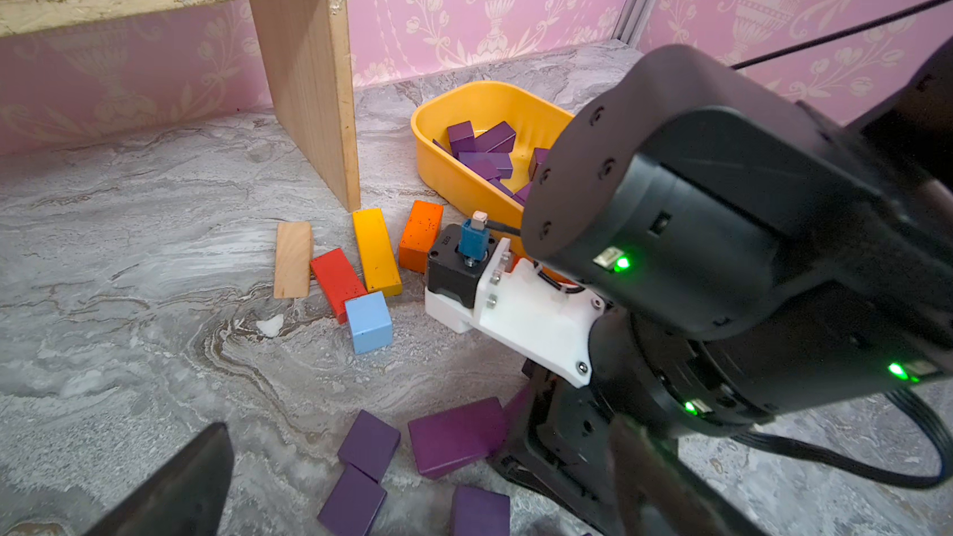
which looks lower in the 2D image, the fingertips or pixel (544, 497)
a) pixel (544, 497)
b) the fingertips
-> a)
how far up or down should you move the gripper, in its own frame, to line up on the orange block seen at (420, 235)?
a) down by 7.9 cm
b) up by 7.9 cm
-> a)
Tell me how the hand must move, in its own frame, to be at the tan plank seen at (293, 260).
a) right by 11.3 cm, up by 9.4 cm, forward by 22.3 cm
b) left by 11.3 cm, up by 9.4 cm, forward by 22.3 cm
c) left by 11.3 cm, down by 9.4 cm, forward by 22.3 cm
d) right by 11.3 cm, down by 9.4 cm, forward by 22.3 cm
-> c)
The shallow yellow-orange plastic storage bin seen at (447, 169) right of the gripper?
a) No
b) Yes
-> b)
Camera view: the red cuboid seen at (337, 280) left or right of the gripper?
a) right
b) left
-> b)
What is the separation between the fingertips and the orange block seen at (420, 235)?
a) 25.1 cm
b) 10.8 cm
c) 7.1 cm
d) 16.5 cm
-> a)
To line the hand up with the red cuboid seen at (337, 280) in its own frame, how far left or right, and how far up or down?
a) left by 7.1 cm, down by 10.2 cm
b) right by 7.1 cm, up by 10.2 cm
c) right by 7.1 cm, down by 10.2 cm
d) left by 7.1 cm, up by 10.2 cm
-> a)
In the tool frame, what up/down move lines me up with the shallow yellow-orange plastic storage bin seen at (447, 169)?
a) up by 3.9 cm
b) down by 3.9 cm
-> b)
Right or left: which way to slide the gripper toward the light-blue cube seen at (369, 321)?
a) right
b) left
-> b)
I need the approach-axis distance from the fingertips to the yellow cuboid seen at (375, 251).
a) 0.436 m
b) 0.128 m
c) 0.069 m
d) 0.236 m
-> d)
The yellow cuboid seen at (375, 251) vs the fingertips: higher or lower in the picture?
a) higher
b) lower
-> a)
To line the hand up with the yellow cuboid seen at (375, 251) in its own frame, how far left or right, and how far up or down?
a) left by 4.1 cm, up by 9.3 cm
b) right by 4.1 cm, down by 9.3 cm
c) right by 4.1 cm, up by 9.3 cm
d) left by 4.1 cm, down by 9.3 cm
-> d)
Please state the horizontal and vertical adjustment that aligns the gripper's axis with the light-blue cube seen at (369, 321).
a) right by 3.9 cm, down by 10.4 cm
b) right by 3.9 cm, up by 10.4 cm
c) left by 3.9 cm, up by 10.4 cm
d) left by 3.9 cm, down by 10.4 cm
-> d)
